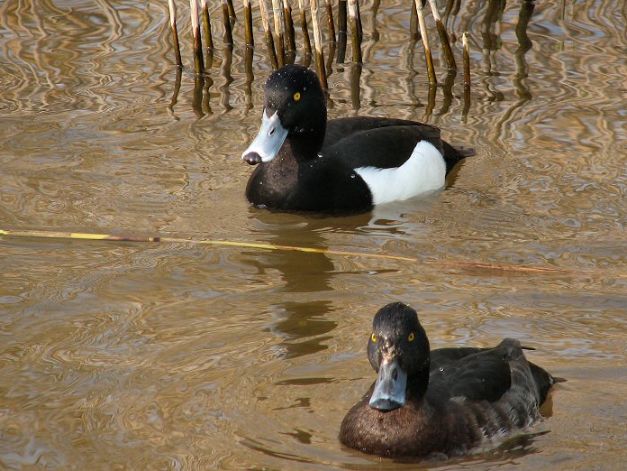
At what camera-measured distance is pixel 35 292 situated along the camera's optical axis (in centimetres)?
637

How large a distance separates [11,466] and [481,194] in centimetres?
433

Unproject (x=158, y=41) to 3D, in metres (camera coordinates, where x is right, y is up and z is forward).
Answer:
(-1.55, 1.94, 11.53)

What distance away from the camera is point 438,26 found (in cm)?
1002

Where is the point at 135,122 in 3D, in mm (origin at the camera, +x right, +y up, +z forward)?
(-1437, 913, 9328)

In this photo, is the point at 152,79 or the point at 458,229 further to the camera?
the point at 152,79

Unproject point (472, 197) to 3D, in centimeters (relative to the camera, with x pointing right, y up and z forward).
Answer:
(111, 27, 809)

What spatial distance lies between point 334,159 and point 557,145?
1.87 metres

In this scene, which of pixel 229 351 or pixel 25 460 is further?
pixel 229 351

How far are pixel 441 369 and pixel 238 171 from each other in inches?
144

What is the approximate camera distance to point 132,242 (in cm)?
718

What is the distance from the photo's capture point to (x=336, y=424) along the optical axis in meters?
5.03

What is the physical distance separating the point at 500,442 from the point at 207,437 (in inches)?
49.5

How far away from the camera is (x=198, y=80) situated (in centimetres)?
1045

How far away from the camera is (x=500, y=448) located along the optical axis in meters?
4.93

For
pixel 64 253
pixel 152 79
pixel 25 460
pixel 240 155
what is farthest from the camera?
pixel 152 79

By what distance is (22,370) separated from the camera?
217 inches

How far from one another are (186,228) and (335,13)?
18.2ft

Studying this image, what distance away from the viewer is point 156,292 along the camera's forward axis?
6.43 metres

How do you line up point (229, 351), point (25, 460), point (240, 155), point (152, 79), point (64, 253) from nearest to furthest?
point (25, 460), point (229, 351), point (64, 253), point (240, 155), point (152, 79)

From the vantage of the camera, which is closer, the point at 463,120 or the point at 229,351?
the point at 229,351

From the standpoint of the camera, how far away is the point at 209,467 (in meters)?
4.72

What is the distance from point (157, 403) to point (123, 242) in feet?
7.12
